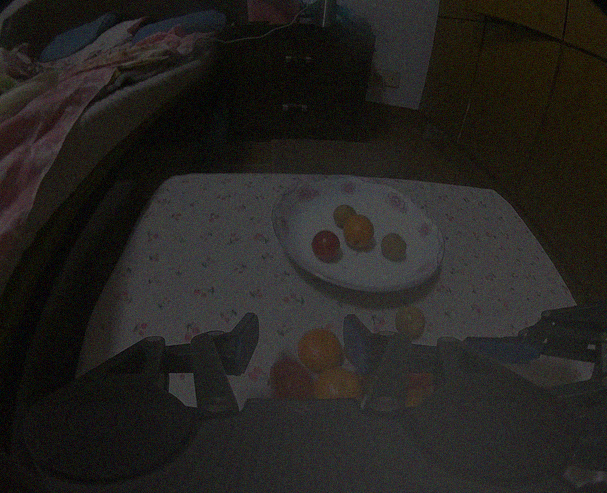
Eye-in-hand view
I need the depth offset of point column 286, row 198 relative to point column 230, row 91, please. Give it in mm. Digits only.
-568
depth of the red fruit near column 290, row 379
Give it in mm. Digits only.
175
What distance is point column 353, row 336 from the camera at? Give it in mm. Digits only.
122
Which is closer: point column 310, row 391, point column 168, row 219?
point column 310, row 391
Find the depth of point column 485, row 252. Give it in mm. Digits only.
316
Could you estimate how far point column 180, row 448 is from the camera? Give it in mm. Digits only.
44
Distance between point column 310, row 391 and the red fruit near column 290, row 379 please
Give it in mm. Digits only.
16
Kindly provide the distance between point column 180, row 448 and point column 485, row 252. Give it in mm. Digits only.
382
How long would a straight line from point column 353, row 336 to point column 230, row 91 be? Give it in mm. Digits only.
1023
